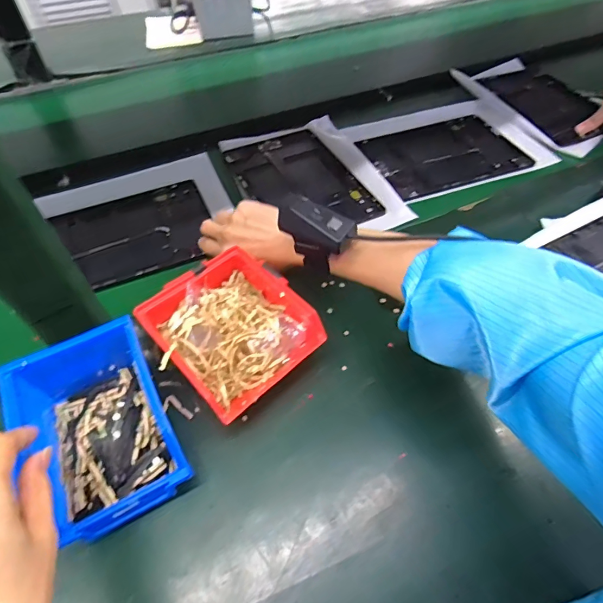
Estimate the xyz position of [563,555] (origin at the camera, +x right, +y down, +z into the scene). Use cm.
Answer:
(21.1, 20.4, 33.4)

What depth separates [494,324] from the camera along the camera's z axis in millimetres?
263

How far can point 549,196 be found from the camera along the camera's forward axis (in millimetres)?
578

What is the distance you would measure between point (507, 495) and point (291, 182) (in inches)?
18.08

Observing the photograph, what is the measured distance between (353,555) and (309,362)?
0.167 meters

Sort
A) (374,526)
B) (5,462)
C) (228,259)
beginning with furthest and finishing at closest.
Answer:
(228,259)
(374,526)
(5,462)

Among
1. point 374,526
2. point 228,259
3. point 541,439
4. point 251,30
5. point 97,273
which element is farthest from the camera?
point 251,30

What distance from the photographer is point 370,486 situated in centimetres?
34.4

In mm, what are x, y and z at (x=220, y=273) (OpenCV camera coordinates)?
(-83, -29, 411)

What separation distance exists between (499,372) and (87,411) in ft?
1.115

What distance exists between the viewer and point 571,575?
32.7 cm

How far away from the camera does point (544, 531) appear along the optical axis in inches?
13.56

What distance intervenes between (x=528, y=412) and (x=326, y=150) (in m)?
0.482

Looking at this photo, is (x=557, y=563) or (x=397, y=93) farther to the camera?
(x=397, y=93)

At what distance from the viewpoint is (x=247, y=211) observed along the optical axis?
1.416 feet

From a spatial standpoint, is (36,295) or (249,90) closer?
(36,295)

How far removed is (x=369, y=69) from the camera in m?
1.227

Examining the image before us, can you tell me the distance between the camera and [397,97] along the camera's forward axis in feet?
2.450

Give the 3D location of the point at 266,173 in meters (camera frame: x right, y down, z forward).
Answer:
(-0.052, -0.192, 0.603)

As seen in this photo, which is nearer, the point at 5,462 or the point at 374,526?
the point at 5,462

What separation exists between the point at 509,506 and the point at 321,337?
0.719 ft

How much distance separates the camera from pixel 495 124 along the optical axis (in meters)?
0.694

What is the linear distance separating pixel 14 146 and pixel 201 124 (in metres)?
0.392
